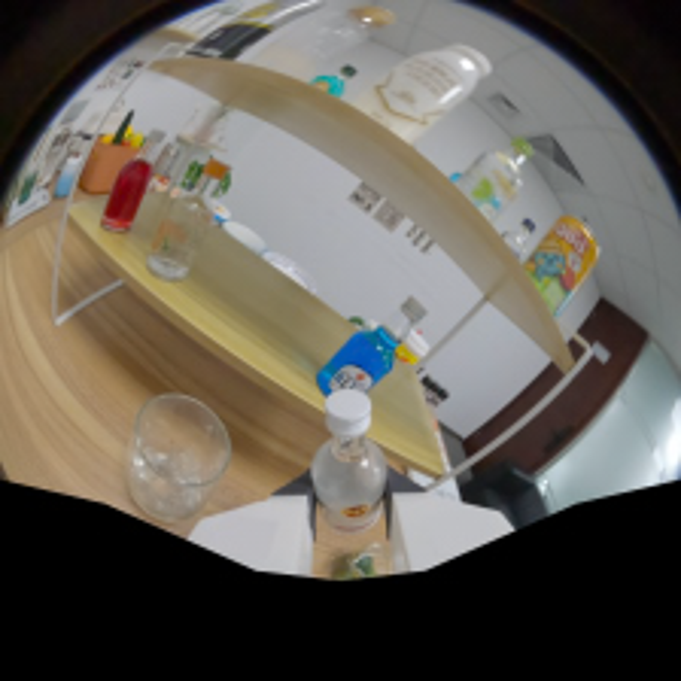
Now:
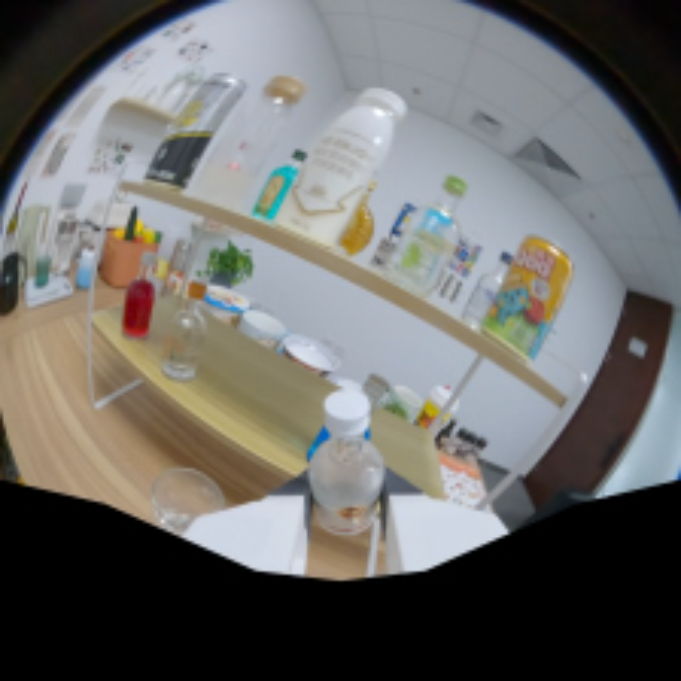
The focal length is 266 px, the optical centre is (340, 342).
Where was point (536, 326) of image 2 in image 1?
[565, 292]
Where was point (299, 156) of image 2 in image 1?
[349, 71]
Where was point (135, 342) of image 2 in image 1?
[116, 236]
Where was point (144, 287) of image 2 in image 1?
[141, 168]
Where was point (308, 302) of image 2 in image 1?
[279, 225]
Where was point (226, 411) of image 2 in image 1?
[224, 321]
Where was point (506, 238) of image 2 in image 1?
hidden
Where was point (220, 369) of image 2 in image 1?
[213, 272]
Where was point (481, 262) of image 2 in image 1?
hidden
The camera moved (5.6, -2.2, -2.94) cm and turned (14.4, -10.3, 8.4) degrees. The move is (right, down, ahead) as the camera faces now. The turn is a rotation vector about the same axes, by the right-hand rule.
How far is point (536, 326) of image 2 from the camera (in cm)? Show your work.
In image 1: (565, 292)
Lens distortion: too large to triangulate
Estimated depth ≈ 15.3 cm
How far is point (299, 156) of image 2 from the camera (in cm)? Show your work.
In image 1: (349, 71)
Lens distortion: too large to triangulate
Estimated depth ≈ 26.0 cm
